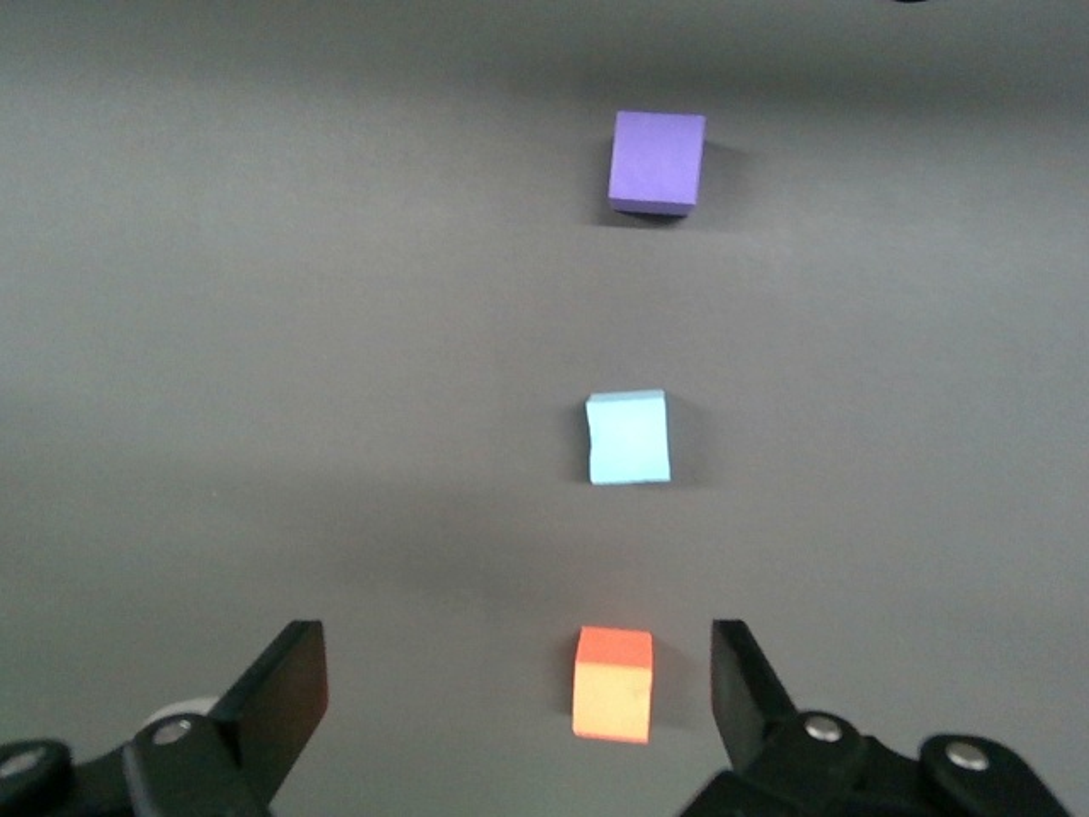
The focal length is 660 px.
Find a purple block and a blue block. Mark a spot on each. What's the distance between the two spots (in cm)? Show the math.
Purple block: pixel (655, 162), depth ≈ 47.2 cm
Blue block: pixel (628, 438), depth ≈ 51.8 cm
Offset across the image ≈ 20.0 cm
Depth offset = 51.8 - 47.2 = 4.6 cm
Distance = √(offset across the image² + depth offset²) = √(20.0² + 4.6²) = 20.5 cm
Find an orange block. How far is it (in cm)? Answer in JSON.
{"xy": [613, 683], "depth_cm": 53.1}
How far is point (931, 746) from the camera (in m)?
0.103
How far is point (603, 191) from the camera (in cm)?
52.8
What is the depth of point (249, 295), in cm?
58.1
